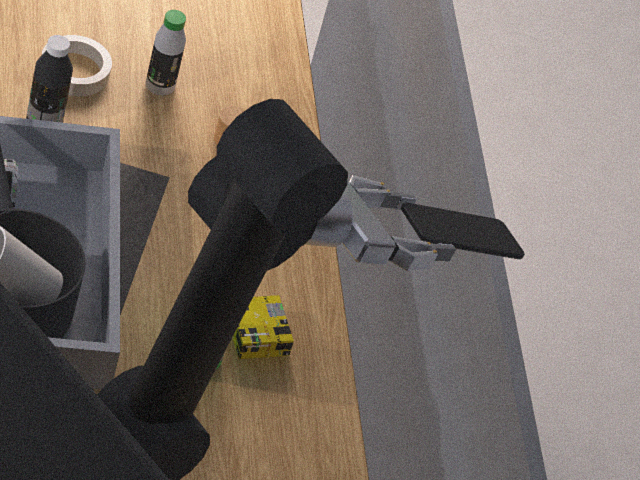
I need the actual distance from the bottle at (x=167, y=54) to the box at (x=263, y=330), not the on-screen one. Report lengths in feet. -> 1.6
What distance is the phone at (x=462, y=230) from the camera at, in feet? -> 10.8
Which is nearest the camera out of the bottle at (x=167, y=54) and point (x=74, y=382)? -> point (x=74, y=382)
Check whether the distance from the camera to the box at (x=263, y=330) is below 6.2 ft. Reply YES or NO. -> NO
Let me know the depth of point (x=370, y=378). Report lengths in feet. -> 13.1
How far is it from the phone at (x=462, y=230) over to point (x=324, y=190), in feet? -> 1.3
Is point (x=288, y=71) or point (x=324, y=190) the nearer one? -> point (x=324, y=190)
Distance of point (x=154, y=419) from camera < 20 ft? Reply YES or NO. -> YES
